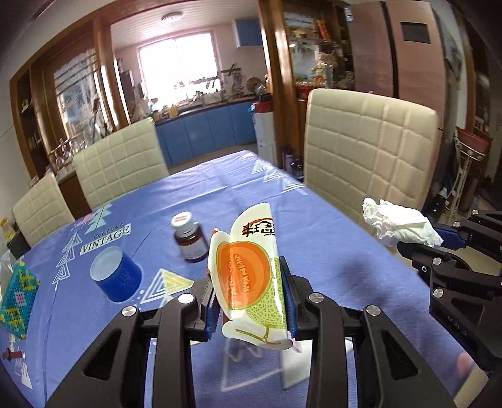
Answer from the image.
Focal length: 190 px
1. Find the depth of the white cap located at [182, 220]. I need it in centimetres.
25.1
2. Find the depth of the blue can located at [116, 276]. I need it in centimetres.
21.4
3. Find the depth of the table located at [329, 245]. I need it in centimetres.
26.4
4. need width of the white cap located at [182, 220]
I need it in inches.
1.1
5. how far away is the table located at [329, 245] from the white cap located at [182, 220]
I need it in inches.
8.4
